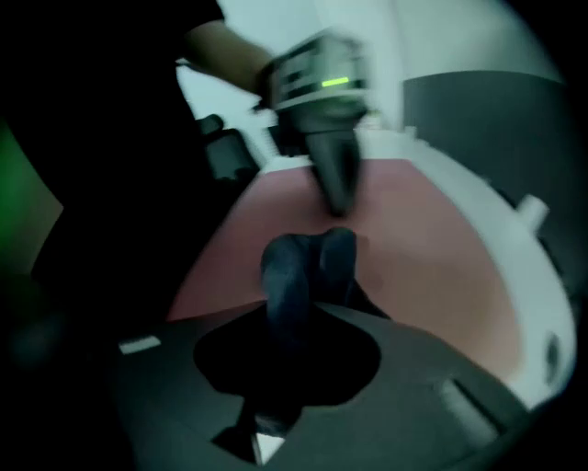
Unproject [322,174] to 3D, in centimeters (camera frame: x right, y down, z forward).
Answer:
(3.4, -7.2, 15.9)

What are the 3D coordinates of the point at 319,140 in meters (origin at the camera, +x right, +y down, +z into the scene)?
(0.027, -0.101, 0.133)

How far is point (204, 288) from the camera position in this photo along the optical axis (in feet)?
0.489

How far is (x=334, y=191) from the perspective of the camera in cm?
16.6

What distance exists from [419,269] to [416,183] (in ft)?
0.637

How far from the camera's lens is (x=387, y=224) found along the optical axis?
0.495 ft

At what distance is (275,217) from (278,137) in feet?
0.385

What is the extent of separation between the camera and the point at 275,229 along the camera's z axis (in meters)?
0.197

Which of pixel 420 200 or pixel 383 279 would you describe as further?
pixel 420 200

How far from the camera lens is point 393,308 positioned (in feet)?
0.284

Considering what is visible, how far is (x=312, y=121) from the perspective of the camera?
11.7cm

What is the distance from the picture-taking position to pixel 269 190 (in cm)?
31.1

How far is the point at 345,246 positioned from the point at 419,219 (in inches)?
4.90

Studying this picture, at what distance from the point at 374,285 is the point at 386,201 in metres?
0.140

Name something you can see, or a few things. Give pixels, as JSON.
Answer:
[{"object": "cloth", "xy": [299, 271]}]

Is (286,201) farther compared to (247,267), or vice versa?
(286,201)

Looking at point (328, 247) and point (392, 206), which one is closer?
point (328, 247)

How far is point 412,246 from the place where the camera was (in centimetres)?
11.9
